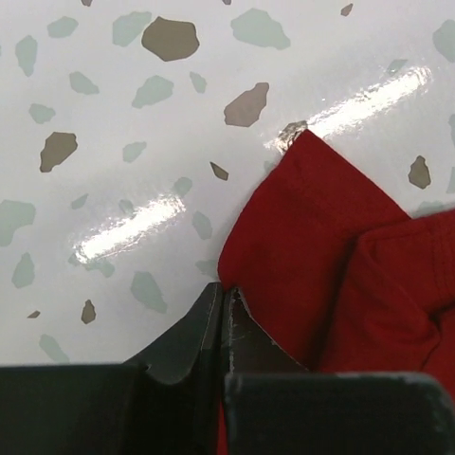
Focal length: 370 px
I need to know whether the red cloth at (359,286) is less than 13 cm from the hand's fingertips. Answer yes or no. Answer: Yes
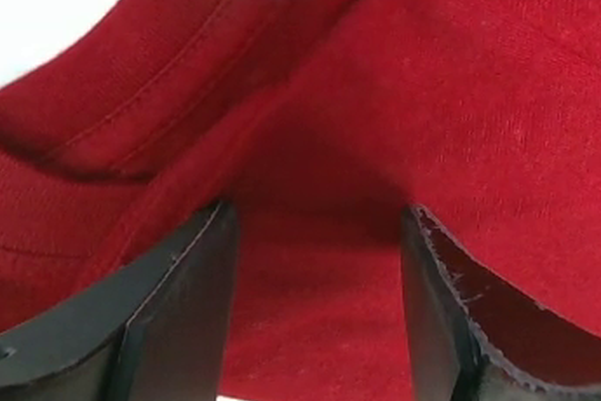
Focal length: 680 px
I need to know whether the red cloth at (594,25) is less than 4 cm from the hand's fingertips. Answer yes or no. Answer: No
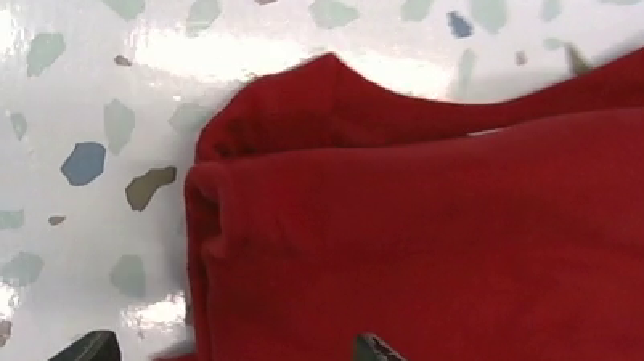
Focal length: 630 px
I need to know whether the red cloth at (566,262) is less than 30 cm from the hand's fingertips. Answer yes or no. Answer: Yes
